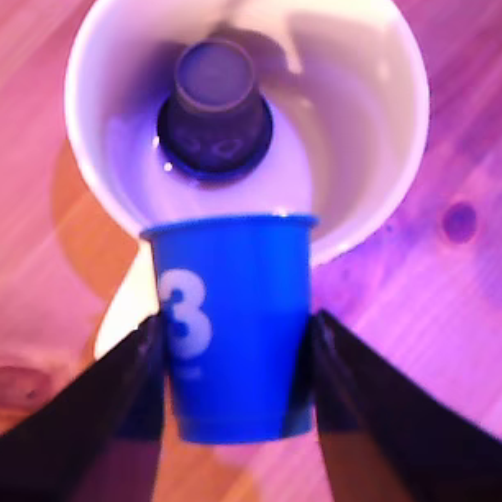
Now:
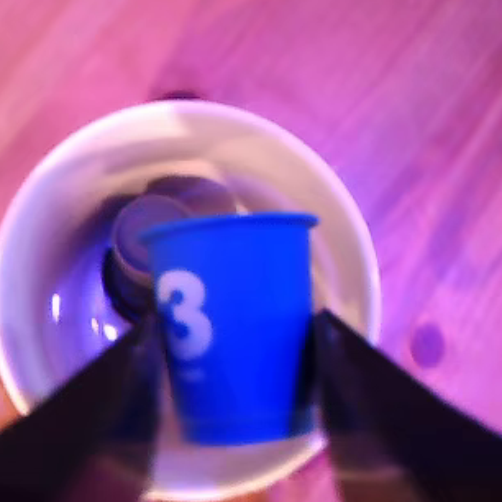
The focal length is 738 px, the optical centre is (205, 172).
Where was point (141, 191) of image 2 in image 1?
[206, 36]
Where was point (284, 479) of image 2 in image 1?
hidden
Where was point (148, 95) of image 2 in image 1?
out of view
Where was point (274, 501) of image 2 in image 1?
hidden
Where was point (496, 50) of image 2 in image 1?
out of view
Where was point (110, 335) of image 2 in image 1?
[161, 187]
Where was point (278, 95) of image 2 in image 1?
out of view
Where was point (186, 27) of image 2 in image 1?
out of view
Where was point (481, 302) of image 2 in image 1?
out of view
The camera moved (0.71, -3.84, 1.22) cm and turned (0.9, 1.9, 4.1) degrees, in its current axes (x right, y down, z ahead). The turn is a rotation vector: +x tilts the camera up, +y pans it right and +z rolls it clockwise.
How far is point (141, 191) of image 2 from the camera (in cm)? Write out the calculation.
Match in image 1: (206, 36)
Lens distortion: small
Without the rotation = (206, 36) rotated by (-0.9, -1.9, -4.1) degrees = (172, 49)
Disparity in y = 49 - 191 = -142 px
Pixels from centre = 49 - 172 = -123 px
Depth = (focal length * move down - pixels from centre * move ahead) / disparity = (738 * (-3.84) - (-123) * 1.22) / (-142) = (-2833.92 - (-150.06)) / (-142) = -2683.86 / (-142) = 18.9 cm
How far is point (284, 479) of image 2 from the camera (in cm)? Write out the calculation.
Match in image 1: hidden, so can't triangulate
Depth by eye: about 21.4 cm
